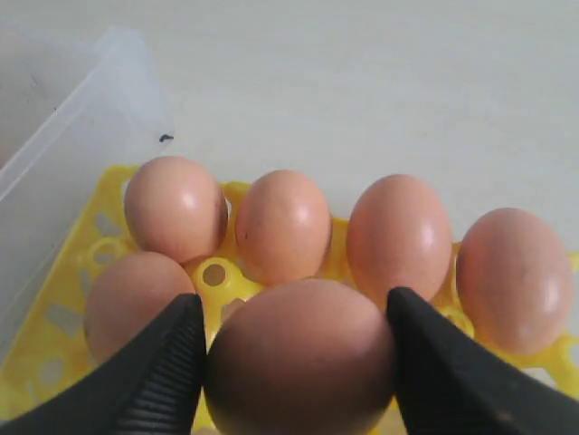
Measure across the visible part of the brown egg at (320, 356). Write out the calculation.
Real size: about 4.2 cm
Opposite edges: (208, 356), (393, 356)
Size in pixels = 393 - 208 = 185 px
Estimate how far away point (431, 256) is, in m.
0.167
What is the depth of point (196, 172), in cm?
18.0
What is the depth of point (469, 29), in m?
0.333
